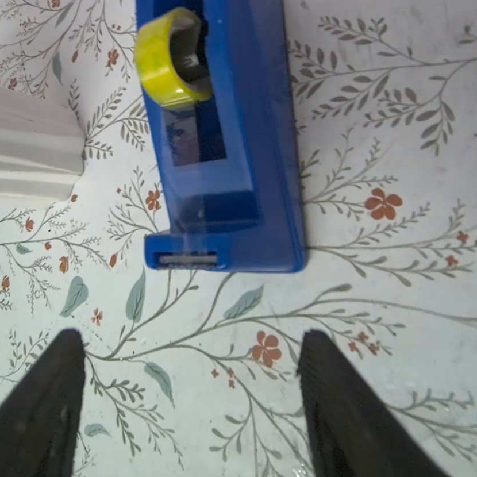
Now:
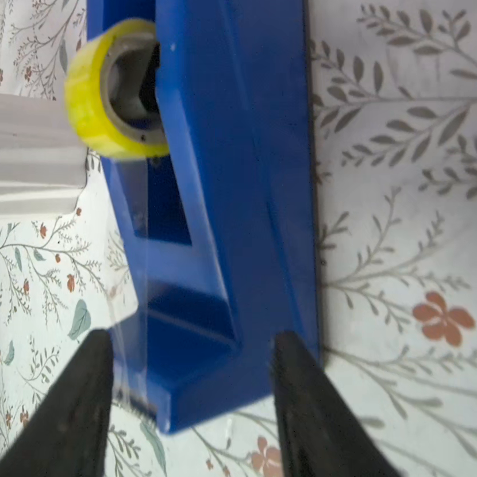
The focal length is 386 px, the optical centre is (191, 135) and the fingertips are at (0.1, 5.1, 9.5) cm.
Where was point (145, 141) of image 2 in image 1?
[194, 90]
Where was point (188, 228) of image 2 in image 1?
[224, 146]
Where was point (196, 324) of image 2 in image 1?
[226, 220]
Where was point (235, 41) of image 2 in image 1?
[252, 25]
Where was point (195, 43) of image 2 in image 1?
[233, 21]
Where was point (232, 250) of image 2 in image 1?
[255, 157]
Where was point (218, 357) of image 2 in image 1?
[249, 227]
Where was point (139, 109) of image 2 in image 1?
[193, 64]
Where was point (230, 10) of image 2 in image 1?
[249, 6]
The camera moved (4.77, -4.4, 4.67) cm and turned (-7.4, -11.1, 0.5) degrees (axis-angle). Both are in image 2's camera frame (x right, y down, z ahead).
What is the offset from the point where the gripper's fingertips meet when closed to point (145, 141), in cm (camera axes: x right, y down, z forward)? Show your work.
Match in image 1: (194, 90)
Lens distortion: small
Corrected for the turn = (194, 90) rotated by (7.4, 11.1, -0.5) degrees = (270, 36)
Disparity in x = 270 - 145 = 125 px
Pixels from centre = 270 - 191 = 79 px
Depth = (focal length · move right - pixels from centre · move ahead) / disparity = (386 · 4.77 - 79 · 4.67) / 125 = (1841.22 - 368.93) / 125 = 1472.29 / 125 = 11.8 cm
Right of the camera = (x - centre x) · depth / focal length = (145 - 191) · 11.8 / 386 = -1.4 cm
Down from the camera = (y - centre y) · depth / focal length = (141 - 135) · 11.8 / 386 = 0.2 cm
Offset = (right, down, depth) - fingertips = (-1.4, 0.2, 11.8) - (0.1, 5.1, 9.5) = (-1.5, -4.9, 2.3) cm
Between the fingers? no
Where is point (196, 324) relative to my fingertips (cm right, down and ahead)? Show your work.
Match in image 1: (226, 220)
Lens distortion: small
Corrected for the turn = (226, 220) rotated by (7.4, 11.1, -0.5) degrees = (303, 170)
Disparity in y = 170 - 324 = -154 px
Pixels from centre = 170 - 135 = 35 px
Depth = (focal length · move down - pixels from centre · move ahead) / disparity = (386 · (-4.4) - 35 · 4.67) / (-154) = (-1698.4 - 163.45) / (-154) = -1861.85 / (-154) = 12.1 cm
Right of the camera ≈ 0.2 cm
Down from the camera ≈ 5.5 cm
Offset = (right, down, depth) - fingertips = (0.2, 5.5, 12.1) - (0.1, 5.1, 9.5) = (0.1, 0.4, 2.6) cm
Between the fingers? no
